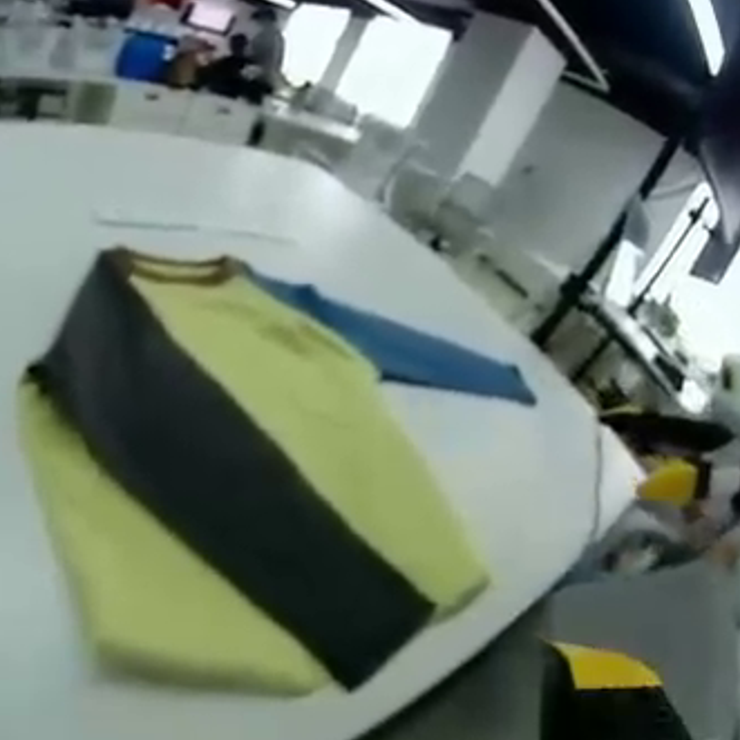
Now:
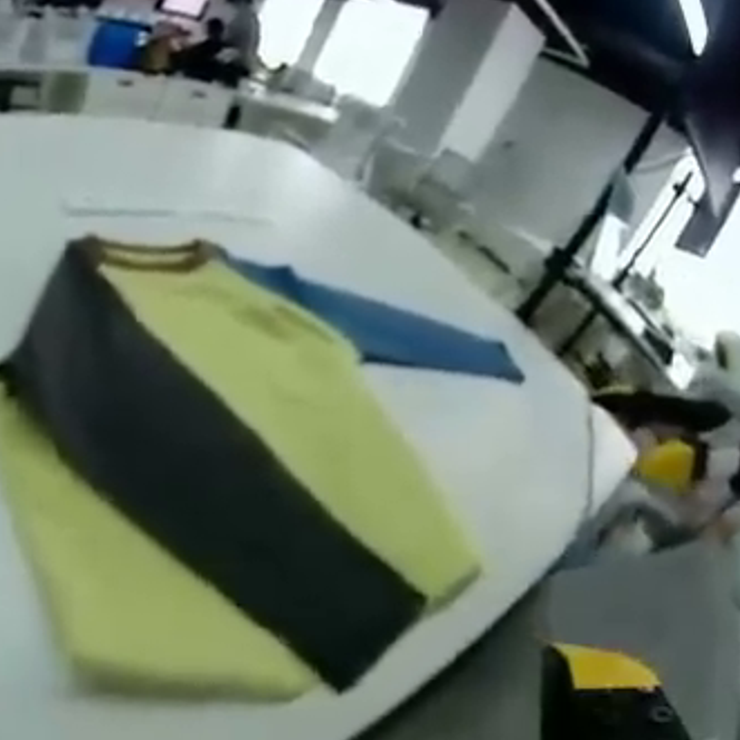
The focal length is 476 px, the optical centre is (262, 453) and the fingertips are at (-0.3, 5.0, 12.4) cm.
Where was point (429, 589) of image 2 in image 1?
[438, 598]
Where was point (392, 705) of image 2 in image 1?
[399, 706]
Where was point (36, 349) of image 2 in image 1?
[69, 353]
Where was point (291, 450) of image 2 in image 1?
[313, 464]
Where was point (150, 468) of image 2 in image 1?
[178, 472]
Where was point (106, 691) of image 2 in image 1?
[129, 677]
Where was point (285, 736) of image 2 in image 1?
[294, 730]
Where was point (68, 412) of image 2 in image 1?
[99, 415]
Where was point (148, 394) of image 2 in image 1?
[176, 403]
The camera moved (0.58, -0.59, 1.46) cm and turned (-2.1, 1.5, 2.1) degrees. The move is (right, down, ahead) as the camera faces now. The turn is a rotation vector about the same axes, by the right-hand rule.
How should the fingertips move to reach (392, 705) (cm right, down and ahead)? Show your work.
Match in image 1: (399, 706)
Lens distortion: large, but it has little effect on this depth
Corrected for the turn = (399, 706) rotated by (2.1, -1.5, -2.1) degrees = (392, 678)
Parallax in y = 678 - 705 = -27 px
Pixels from centre = 678 - 453 = 225 px
Depth = (focal length * move down - pixels from centre * move ahead) / parallax = (476 * (-0.59) - 225 * 1.46) / (-27) = (-280.84 - 328.5) / (-27) = -609.34 / (-27) = 22.6 cm
Right of the camera ~ 7.1 cm
Down from the camera ~ 13.7 cm
From the fingertips = (right, down, depth) - fingertips = (7.1, 13.7, 22.6) - (-0.3, 5.0, 12.4) = (7.4, 8.7, 10.2) cm
If I closed now, would that point be between the fingertips? no
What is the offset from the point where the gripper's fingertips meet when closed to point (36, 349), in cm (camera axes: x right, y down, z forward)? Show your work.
Match in image 1: (69, 353)
Lens distortion: too large to triangulate
Depth ~ 29.4 cm
Right of the camera ~ -15.4 cm
Down from the camera ~ -7.1 cm
From the fingertips = (right, down, depth) - fingertips = (-15.4, -7.1, 29.4) - (-0.3, 5.0, 12.4) = (-15.1, -12.1, 17.0) cm
If I closed now, would that point be between the fingertips? no
